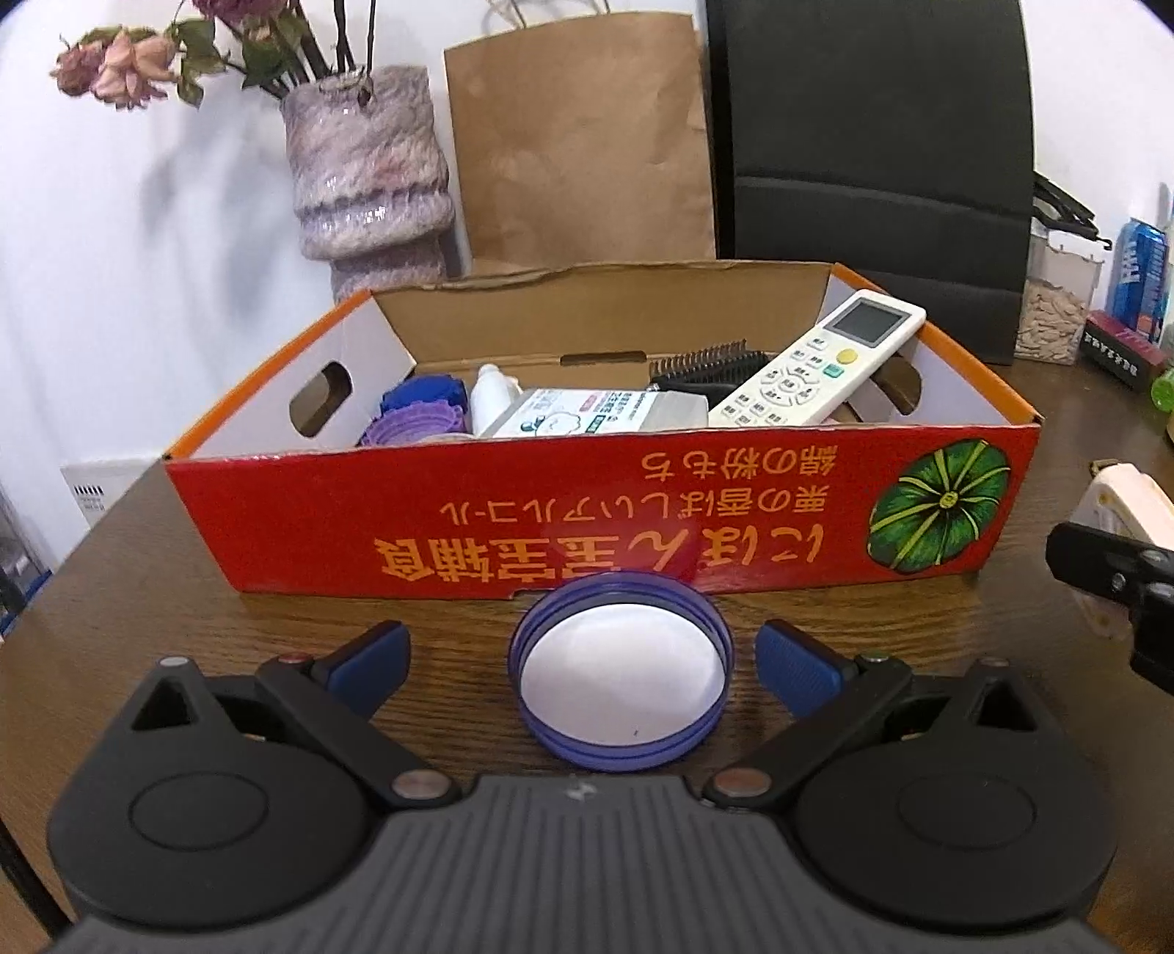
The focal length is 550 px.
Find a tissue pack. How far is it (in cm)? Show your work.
Position in the image: (588, 414)
Opposite edges: (498, 415), (707, 405)
Size in the image = √((707 − 498)² + (415 − 405)²) = 209 px
Real size ≈ 8.6 cm
Depth = focal length × real size / size in the image = 550 × 8.6 / 209 = 22.6 cm
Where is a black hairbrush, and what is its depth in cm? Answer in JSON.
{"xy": [704, 362], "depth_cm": 30.6}
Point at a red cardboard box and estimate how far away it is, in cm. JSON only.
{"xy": [588, 514], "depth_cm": 16.6}
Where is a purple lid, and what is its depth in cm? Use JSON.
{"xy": [618, 671], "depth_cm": 15.3}
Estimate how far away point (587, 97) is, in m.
0.333
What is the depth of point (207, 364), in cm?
57.1
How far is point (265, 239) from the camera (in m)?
0.474
